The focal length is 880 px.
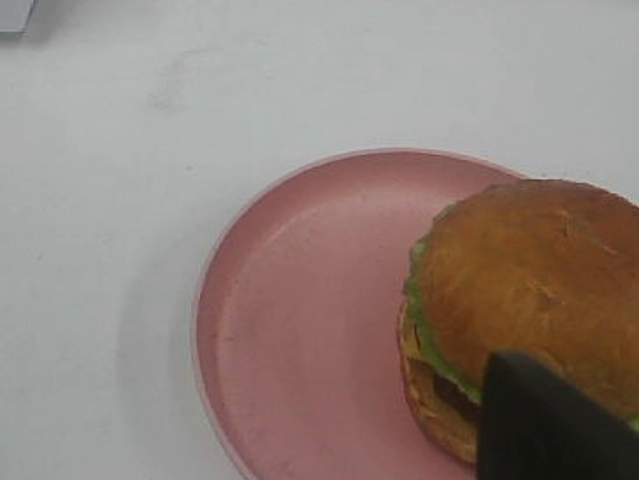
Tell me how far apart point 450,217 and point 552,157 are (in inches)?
6.72

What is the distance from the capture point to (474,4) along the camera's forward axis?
0.57 metres

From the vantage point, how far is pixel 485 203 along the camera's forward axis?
0.33m

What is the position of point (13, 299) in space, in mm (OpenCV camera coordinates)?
(-143, 28, 401)

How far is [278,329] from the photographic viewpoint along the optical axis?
0.40 m

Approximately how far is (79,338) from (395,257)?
0.15 metres

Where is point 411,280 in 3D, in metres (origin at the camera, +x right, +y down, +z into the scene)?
(0.034, 0.015, 0.337)

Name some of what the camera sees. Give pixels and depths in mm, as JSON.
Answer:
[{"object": "burger", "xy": [559, 290], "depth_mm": 299}, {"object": "round pink plate", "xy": [294, 343], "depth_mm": 392}]

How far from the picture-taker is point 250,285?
1.330ft

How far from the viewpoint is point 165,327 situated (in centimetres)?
39.9

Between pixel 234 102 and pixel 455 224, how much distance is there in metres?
0.20

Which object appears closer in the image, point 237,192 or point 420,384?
point 420,384

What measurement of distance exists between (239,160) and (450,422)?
187 mm

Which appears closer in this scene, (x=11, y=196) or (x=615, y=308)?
(x=615, y=308)

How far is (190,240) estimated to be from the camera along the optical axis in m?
0.43

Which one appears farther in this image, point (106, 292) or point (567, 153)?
point (567, 153)

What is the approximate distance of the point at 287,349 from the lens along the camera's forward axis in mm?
390

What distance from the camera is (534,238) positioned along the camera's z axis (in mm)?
311
